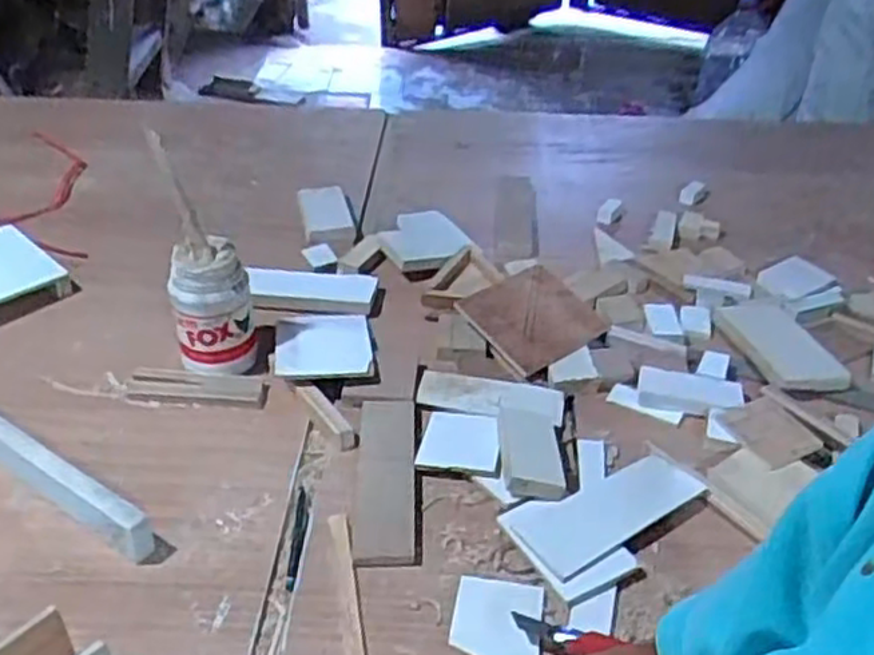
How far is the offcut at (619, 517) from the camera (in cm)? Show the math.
Edge pixels: (535, 556), (680, 466)
Real span: about 14.9 cm
Span in pixels = sqrt((680 - 535)^2 + (556 - 466)^2) = 171 px
Focal length: about 870 px
Depth = focal length * real span / span in pixels = 870 * 14.9 / 171 = 75.8 cm
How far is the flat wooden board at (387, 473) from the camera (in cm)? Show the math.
Edge pixels: (382, 401), (382, 565)
Real span: about 14.7 cm
Span in pixels = 565 - 401 = 164 px
Depth = focal length * real span / span in pixels = 870 * 14.7 / 164 = 78.0 cm
